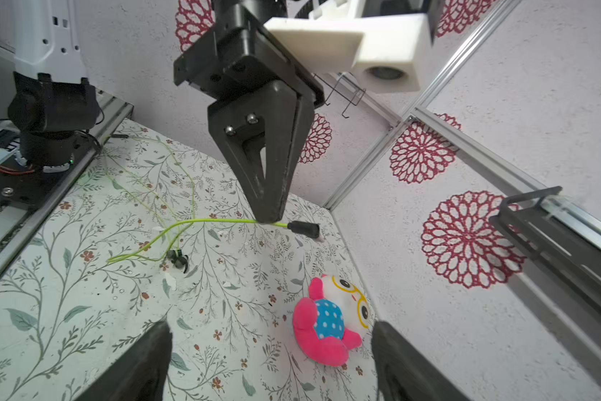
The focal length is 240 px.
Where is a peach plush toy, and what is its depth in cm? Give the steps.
Position in the image: (332, 315)
Opposite edges: (308, 356), (354, 285)
Apparent size = √((354 - 308)² + (356 - 285)²) = 85 px
Actual size ≈ 16.3 cm
Distance = focal length × actual size / apparent size = 240 × 16.3 / 85 = 46.0 cm
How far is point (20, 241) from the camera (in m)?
0.313
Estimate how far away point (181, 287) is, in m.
0.396
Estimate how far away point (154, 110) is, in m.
0.684
